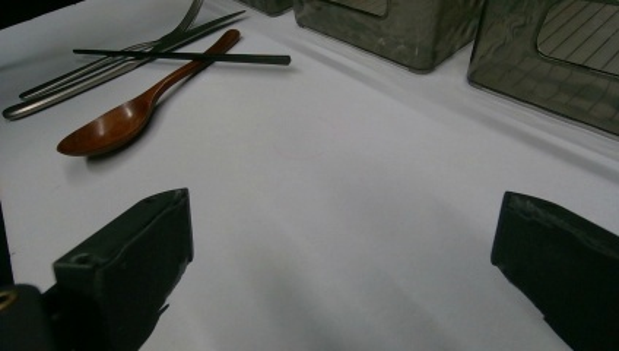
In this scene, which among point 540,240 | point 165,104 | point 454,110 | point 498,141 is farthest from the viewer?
point 165,104

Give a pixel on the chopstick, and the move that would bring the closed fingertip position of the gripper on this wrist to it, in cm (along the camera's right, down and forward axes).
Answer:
[181, 57], offset (-12.2, -11.1, 16.8)

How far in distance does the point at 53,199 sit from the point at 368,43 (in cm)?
24.1

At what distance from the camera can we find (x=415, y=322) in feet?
0.393

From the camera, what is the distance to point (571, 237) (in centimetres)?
6.3

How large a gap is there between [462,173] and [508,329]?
7.5 cm

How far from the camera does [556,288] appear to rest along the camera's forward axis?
68mm

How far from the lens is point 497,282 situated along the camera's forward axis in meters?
0.124

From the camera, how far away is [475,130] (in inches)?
7.07

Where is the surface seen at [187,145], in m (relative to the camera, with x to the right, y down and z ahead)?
(-0.081, -0.020, 0.210)

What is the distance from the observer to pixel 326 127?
20.0 cm

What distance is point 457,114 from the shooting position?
190 mm

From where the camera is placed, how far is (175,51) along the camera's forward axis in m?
0.304

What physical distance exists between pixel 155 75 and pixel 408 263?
0.263 metres

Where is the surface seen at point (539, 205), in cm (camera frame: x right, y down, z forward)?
(5.2, 0.7, 7.1)

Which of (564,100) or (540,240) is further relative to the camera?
(564,100)

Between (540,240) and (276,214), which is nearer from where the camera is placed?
(540,240)

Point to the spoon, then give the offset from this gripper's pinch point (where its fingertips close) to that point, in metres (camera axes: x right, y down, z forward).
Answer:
[124, 116], offset (-0.140, -0.049, 0.111)

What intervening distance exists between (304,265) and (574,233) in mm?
101
